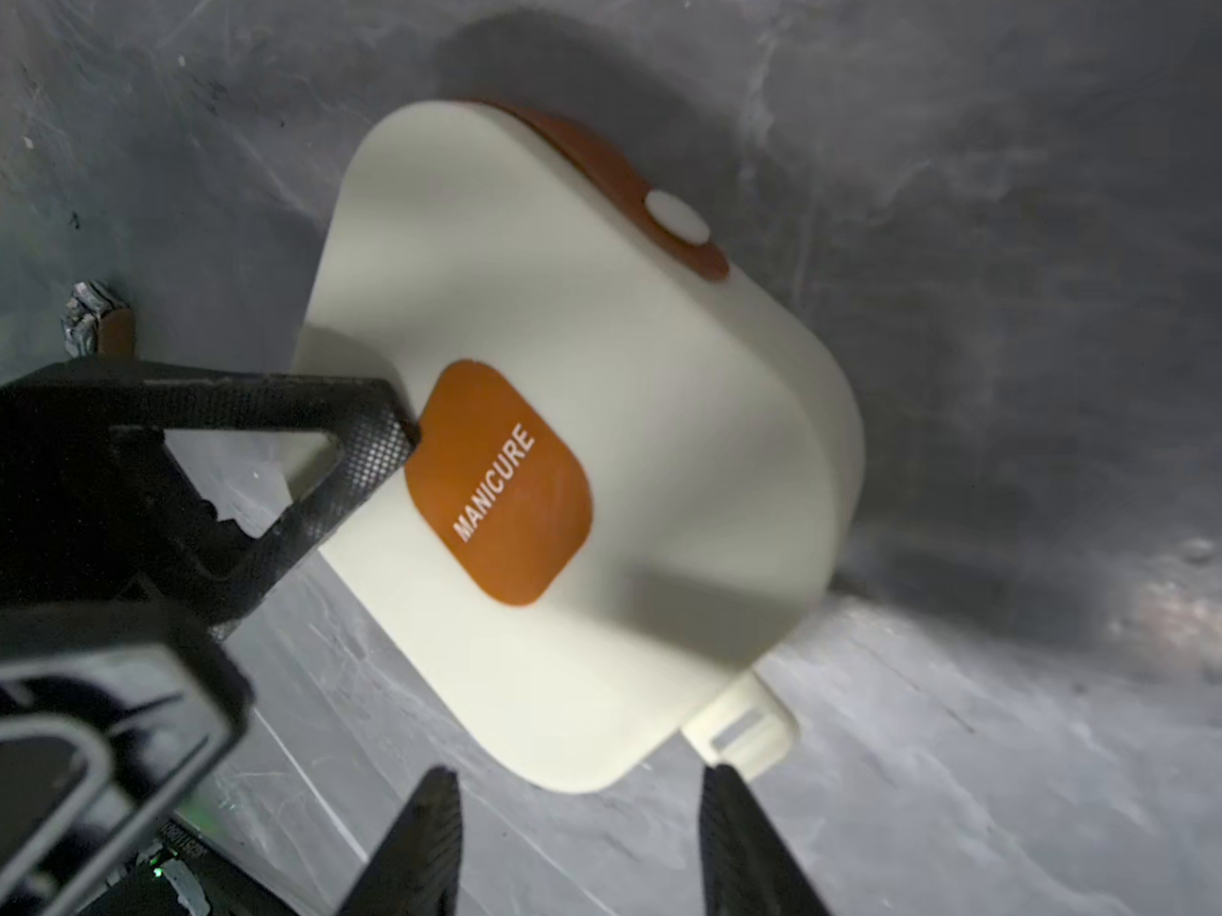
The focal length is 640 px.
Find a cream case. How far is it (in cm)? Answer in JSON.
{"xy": [608, 356], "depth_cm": 10.2}
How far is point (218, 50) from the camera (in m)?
0.162
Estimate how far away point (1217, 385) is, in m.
0.082
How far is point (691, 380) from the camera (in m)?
0.097
